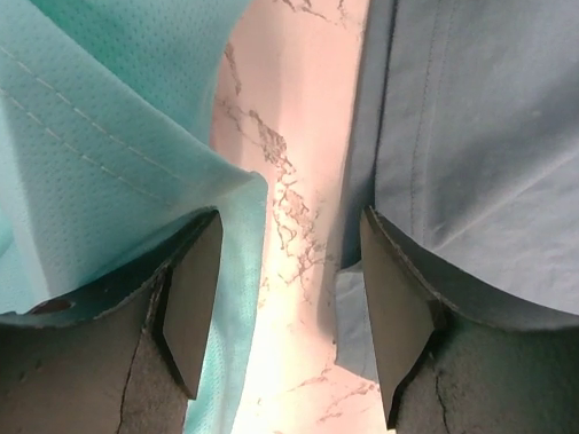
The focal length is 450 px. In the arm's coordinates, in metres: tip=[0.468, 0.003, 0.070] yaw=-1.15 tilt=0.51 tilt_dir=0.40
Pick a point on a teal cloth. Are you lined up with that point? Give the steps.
Teal cloth: pixel (80, 12)
Where the gripper would land: (286, 161)
Offset right in the picture ≈ -0.050 m
Offset up in the picture ≈ 0.067 m
Picture right, in the arm's axes = (cos(yaw), sin(yaw)) = (cos(-1.15), sin(-1.15)) = (0.408, -0.913)
Picture up, in the arm's axes = (-sin(yaw), cos(yaw)) = (0.913, 0.408)
Move = offset right · picture right + offset up · picture up = -0.050 · (0.408, -0.913) + 0.067 · (0.913, 0.408) = (0.041, 0.073) m
Goal = tip + move = (0.468, 0.003) + (0.041, 0.073) = (0.509, 0.076) m
Length of the move = √(0.041² + 0.073²) = 0.084 m
Lined up (within 0.02 m)? 0.084 ≥ 0.02, so no
